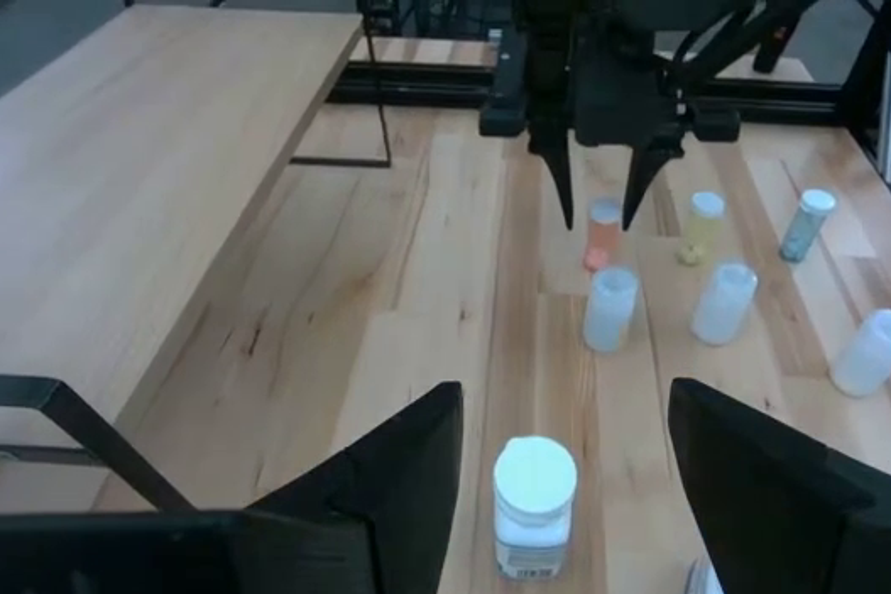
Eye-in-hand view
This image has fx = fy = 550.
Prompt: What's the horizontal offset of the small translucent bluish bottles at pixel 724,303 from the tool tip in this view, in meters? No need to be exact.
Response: 0.14 m right.

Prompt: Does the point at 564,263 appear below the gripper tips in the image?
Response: No.

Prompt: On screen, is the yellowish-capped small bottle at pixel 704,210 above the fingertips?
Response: Yes.

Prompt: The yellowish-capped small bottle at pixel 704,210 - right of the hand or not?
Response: Yes.

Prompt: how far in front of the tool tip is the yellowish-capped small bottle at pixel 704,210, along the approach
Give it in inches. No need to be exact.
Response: 13 in.

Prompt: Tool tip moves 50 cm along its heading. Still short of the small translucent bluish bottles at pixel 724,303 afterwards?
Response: No.

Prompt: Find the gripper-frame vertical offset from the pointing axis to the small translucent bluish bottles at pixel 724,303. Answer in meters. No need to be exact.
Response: 0.07 m down.

